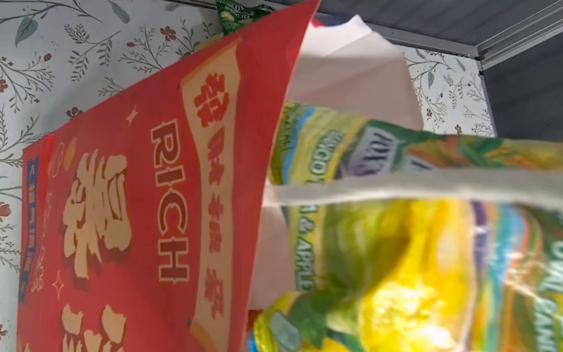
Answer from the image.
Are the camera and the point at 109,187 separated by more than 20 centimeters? no
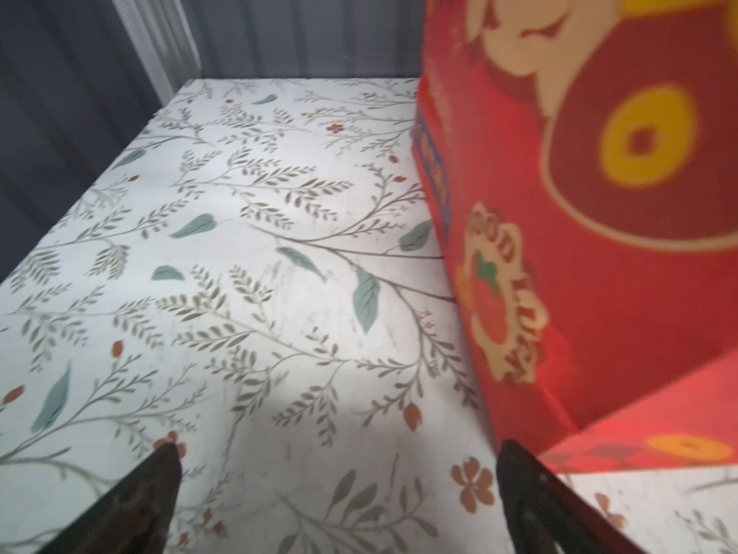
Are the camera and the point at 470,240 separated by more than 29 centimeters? no
